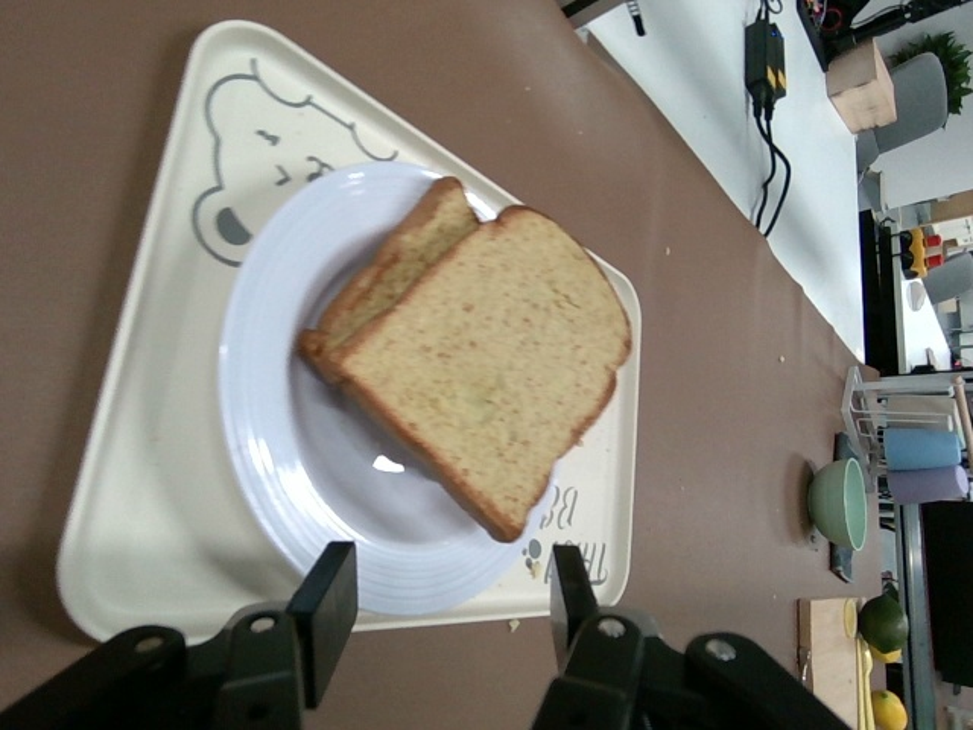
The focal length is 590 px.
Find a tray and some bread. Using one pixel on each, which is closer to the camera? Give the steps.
Tray: pixel (163, 546), depth ≈ 22.8 cm
Bread: pixel (488, 368), depth ≈ 27.4 cm
Comparison: 22.8 < 27.4
Answer: tray
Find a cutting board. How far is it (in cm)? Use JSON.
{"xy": [829, 645], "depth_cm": 84.9}
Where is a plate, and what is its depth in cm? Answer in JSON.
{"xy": [323, 475], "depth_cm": 26.7}
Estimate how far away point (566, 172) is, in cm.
46.6
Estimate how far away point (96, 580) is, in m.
0.209
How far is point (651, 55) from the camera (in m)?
0.621
